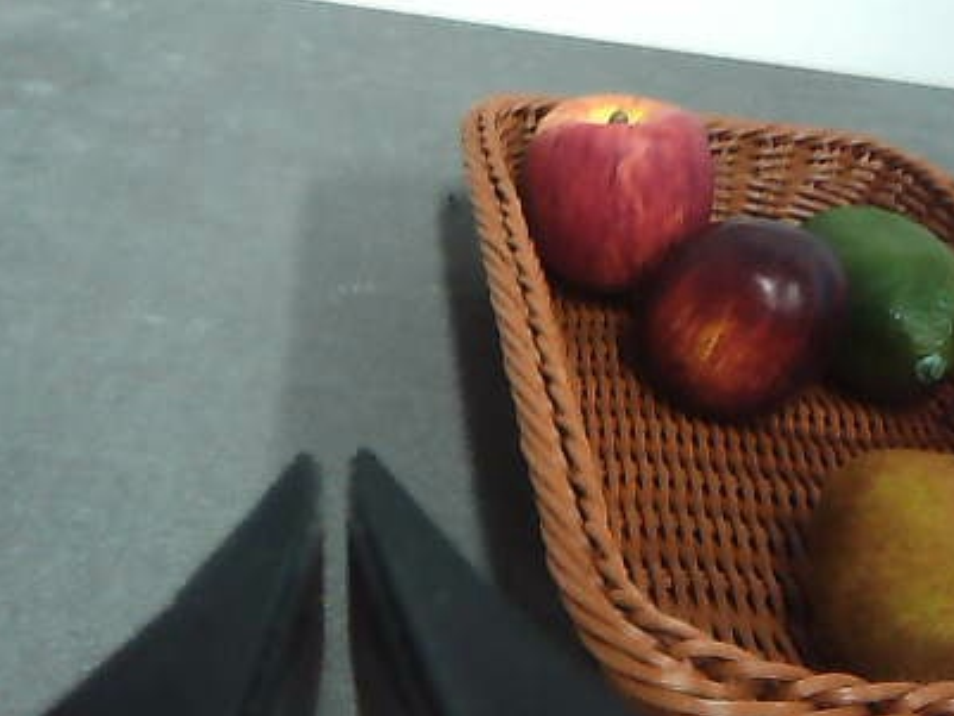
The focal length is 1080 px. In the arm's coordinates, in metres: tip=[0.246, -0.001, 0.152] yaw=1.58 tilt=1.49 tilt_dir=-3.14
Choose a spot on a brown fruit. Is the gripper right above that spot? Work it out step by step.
Brown fruit: pixel (938, 569)
Going straight down, the gripper lands: below the image
Error right in the image ~ 0.149 m
Error up in the image ~ 0.095 m
Image right, in the arm's axes = (cos(yaw), sin(yaw)) = (cos(1.58), sin(1.58)) = (-0.009, 1.000)
Image up, in the arm's axes = (-sin(yaw), cos(yaw)) = (-1.000, -0.009)
Move = error right * image right + error up * image up = 0.149 * (-0.009, 1.000) + 0.095 * (-1.000, -0.009) = (-0.096, 0.148) m
Goal = tip + move = (0.246, -0.001) + (-0.096, 0.148) = (0.150, 0.147) m
Distance to move = sqrt((-0.096)**2 + 0.148**2) = 0.176 m
Lined up (within 0.02 m)? 0.176 >= 0.02, so no
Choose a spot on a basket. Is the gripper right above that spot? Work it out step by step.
Basket: pixel (557, 438)
Going straight down, the gripper lands: below the image
Error right in the image ~ 0.060 m
Error up in the image ~ 0.113 m
Image right, in the arm's axes = (cos(yaw), sin(yaw)) = (cos(1.58), sin(1.58)) = (-0.009, 1.000)
Image up, in the arm's axes = (-sin(yaw), cos(yaw)) = (-1.000, -0.009)
Move = error right * image right + error up * image up = 0.060 * (-0.009, 1.000) + 0.113 * (-1.000, -0.009) = (-0.114, 0.059) m
Goal = tip + move = (0.246, -0.001) + (-0.114, 0.059) = (0.132, 0.058) m
Distance to move = sqrt((-0.114)**2 + 0.059**2) = 0.128 m
Lined up (within 0.02 m)? 0.128 >= 0.02, so no
